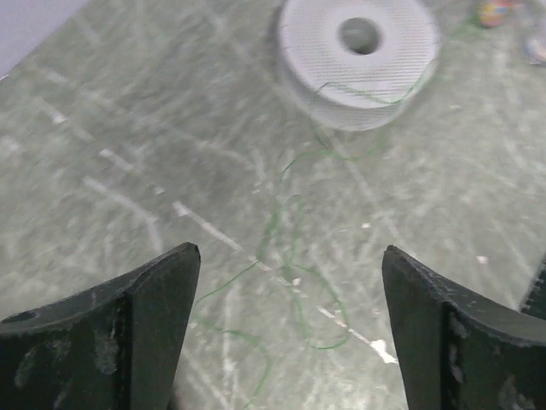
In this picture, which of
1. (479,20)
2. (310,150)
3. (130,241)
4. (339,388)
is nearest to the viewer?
(339,388)

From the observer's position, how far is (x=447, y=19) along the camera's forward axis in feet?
1.778

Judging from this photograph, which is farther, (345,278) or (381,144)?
(381,144)

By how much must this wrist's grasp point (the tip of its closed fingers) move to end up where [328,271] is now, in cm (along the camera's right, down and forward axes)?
(6.2, 6.3, 29.8)

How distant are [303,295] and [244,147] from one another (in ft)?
0.657

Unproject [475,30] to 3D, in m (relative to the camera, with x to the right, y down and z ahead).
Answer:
(0.312, -0.269, 0.539)

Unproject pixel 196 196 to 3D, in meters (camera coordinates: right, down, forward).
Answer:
(-0.093, -0.011, 0.464)

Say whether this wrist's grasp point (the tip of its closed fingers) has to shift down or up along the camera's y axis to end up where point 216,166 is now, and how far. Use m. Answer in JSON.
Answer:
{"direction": "up", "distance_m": 0.067}

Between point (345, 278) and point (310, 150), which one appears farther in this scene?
point (310, 150)

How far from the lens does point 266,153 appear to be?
0.481 metres

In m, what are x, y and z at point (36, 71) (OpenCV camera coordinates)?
(-0.302, -0.171, 0.496)

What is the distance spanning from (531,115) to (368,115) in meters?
0.251

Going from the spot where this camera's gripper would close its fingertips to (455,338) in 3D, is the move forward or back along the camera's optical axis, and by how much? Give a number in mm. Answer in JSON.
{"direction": "back", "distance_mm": 74}

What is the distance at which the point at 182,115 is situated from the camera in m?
0.489

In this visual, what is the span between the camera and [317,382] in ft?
1.370

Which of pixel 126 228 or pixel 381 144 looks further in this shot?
pixel 381 144

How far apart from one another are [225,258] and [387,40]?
33.5 cm

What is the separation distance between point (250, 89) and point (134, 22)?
0.606 ft

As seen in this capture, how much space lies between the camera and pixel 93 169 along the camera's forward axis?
0.468 metres

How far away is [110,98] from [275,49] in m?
0.228

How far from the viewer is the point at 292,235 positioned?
456mm

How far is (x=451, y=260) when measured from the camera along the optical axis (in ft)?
1.492

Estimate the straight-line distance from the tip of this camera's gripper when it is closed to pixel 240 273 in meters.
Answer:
0.305

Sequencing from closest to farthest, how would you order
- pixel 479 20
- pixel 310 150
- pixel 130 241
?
pixel 130 241 → pixel 310 150 → pixel 479 20

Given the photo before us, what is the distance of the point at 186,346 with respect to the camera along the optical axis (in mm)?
423

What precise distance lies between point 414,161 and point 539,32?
27.5cm

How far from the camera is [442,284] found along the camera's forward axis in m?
0.098
